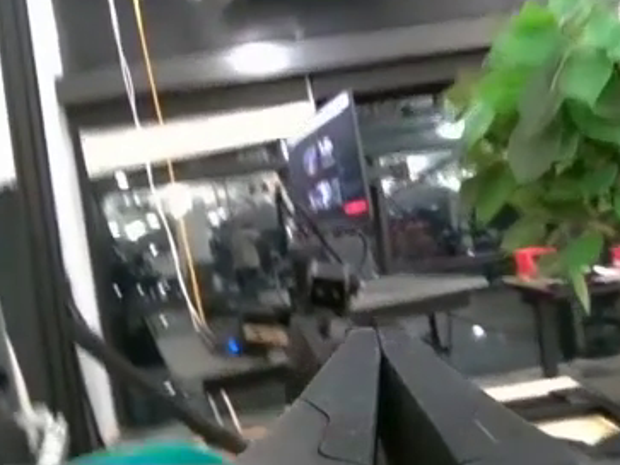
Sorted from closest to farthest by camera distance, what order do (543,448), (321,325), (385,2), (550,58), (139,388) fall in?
(543,448), (550,58), (321,325), (139,388), (385,2)

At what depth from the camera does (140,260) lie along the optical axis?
13.557 feet

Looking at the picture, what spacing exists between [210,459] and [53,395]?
11.89 inches

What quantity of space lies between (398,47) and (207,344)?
2.90 meters

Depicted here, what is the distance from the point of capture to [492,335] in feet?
12.18

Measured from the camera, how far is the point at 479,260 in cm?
383.4

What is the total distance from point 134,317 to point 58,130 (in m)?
1.42

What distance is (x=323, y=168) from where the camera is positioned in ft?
5.24

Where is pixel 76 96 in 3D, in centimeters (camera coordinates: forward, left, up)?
(389.9, 160.9, 93.4)

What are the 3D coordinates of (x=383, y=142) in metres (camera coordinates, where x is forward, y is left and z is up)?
(3.958, -0.528, 0.635)

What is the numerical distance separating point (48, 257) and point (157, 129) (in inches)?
135.03

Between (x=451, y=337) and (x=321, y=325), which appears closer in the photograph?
(x=321, y=325)

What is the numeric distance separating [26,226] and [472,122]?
0.65m

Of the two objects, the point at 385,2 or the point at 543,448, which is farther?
the point at 385,2

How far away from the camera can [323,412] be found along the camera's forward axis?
0.07 metres

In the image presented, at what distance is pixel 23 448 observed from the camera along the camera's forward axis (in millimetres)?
1790

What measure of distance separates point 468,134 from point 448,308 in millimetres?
1096

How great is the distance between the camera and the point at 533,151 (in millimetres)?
288

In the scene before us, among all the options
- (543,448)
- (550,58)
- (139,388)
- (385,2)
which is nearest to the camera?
(543,448)

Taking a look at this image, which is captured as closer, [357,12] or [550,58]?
[550,58]

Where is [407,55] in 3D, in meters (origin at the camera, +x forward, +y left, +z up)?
(3.765, -0.662, 1.191)

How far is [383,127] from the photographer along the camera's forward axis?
3955 millimetres

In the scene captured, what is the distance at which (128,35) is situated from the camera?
385.6cm
